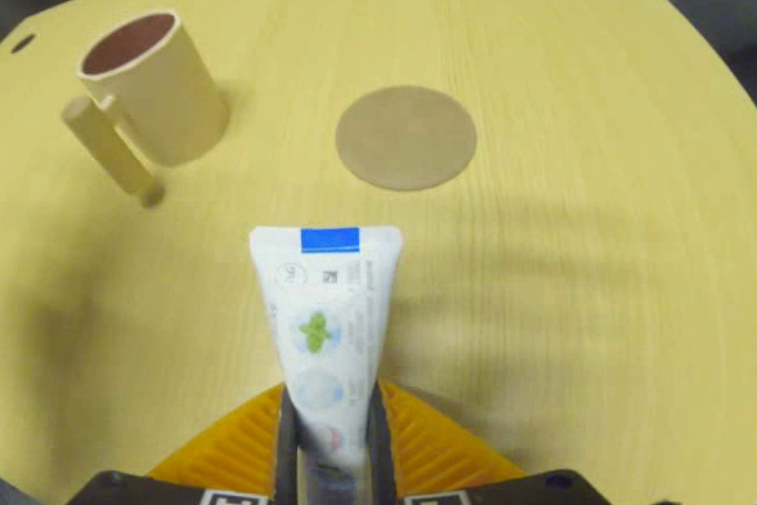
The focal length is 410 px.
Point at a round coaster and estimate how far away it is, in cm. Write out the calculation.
Position in the image: (404, 137)
Edges: (336, 137), (475, 137)
Size in pixels = 475 − 336 = 139 px
True size ≈ 9.1 cm
Distance from the camera = focal length × true size / size in pixels = 410 × 9.1 / 139 = 26.8 cm
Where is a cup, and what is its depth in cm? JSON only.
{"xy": [147, 79], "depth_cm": 20.8}
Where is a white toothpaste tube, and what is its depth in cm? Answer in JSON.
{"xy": [323, 266], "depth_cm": 11.1}
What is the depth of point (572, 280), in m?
0.20
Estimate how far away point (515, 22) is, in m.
0.32
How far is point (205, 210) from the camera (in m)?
0.25
